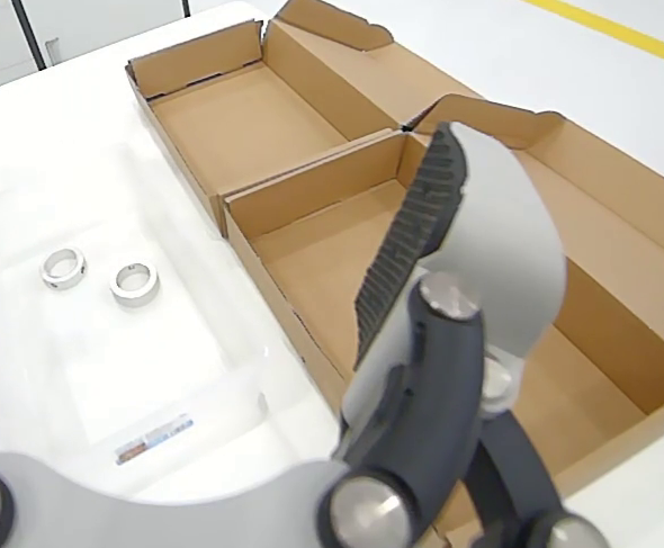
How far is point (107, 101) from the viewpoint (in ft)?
2.407

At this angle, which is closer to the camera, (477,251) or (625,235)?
(477,251)

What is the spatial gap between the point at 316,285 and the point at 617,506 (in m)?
0.271

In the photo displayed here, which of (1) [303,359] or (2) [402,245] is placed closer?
(2) [402,245]

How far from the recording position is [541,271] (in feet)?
0.295

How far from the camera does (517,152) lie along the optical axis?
731mm

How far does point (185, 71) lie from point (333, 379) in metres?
0.514

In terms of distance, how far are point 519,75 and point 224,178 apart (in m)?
1.718

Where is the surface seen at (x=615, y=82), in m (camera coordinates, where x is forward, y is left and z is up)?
(1.999, -0.951, 0.646)

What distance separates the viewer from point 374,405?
87 millimetres

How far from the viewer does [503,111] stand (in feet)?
2.228

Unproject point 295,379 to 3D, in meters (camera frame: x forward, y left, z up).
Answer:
(0.499, 0.036, -0.090)

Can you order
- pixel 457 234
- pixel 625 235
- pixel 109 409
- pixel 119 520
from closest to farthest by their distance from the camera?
pixel 119 520, pixel 457 234, pixel 109 409, pixel 625 235

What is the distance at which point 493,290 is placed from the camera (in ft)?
0.298

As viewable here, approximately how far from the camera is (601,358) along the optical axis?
1.685 ft

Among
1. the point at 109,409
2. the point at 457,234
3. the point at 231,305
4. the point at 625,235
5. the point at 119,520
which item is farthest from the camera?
the point at 625,235

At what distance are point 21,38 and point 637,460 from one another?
3.706 feet

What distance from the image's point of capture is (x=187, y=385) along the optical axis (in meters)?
0.490

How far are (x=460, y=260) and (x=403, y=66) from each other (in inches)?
33.13

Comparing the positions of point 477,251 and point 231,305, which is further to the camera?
point 231,305

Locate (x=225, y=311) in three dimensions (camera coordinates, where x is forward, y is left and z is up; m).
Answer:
(0.533, 0.105, -0.038)

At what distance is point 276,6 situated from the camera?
237.0cm

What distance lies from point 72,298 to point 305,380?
24.7cm
